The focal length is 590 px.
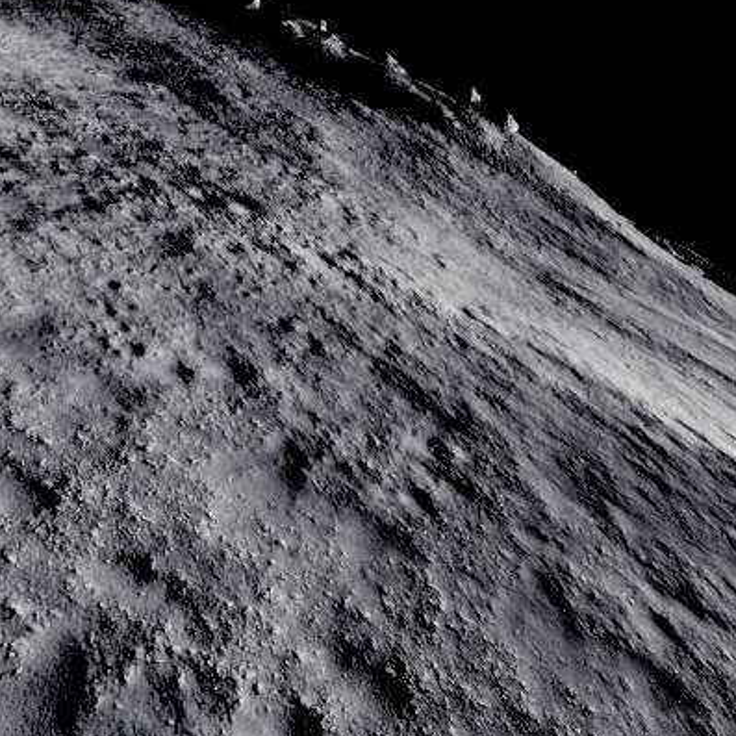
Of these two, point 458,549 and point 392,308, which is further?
point 392,308

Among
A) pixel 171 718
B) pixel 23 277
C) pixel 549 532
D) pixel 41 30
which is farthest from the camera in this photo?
pixel 41 30

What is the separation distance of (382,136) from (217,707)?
5609 cm

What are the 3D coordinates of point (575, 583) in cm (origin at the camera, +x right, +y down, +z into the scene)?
(310, 319, 826)

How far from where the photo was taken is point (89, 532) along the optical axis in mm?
6288

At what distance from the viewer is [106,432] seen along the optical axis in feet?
25.3

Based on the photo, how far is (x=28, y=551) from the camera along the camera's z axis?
19.3 feet

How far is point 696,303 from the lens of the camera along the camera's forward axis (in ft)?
189

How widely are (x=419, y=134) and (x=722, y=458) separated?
183 feet

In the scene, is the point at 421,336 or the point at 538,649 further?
the point at 421,336

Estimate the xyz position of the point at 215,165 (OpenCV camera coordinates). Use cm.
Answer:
(-609, -830, 2658)

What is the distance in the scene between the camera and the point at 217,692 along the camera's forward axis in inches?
206

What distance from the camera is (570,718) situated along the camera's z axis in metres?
6.15

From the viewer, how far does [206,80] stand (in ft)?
149

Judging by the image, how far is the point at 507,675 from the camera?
6.39 meters

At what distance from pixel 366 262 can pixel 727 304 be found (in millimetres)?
61151

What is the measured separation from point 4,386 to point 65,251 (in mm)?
4940

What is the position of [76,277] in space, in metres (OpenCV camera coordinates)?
(-4.93, -1.52, 11.19)

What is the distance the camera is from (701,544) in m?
10.7

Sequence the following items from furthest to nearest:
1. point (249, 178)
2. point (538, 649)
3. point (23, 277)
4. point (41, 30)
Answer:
point (41, 30)
point (249, 178)
point (23, 277)
point (538, 649)

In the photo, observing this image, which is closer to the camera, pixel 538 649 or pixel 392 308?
pixel 538 649

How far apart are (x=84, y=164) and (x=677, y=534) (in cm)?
1831

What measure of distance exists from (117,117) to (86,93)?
3.54m
